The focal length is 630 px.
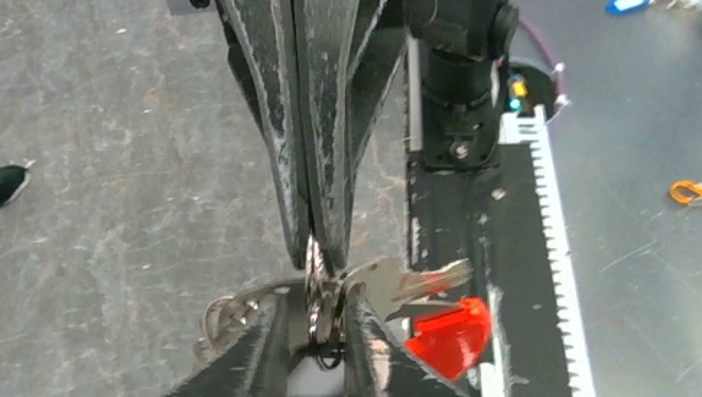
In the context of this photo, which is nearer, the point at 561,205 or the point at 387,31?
the point at 387,31

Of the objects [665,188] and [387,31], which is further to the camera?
[665,188]

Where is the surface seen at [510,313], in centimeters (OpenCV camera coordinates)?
(12.3, 9.0, 48.7)

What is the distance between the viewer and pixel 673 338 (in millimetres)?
471

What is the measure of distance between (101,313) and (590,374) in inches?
15.14

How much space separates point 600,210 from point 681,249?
0.226ft

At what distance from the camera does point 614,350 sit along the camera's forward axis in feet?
1.532

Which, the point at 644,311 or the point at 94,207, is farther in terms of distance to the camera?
the point at 94,207

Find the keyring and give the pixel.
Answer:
(325, 302)

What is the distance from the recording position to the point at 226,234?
0.546 meters

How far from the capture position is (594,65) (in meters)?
0.651

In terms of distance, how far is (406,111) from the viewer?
0.627 metres

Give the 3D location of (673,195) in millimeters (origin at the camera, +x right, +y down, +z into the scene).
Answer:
(276, -2, 548)

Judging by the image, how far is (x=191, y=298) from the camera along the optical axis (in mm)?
510

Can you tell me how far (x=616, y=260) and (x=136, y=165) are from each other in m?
0.439

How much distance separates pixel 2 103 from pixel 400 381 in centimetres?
69.9

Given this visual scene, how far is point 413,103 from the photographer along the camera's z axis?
62.8 cm

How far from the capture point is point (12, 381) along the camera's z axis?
47.0 cm
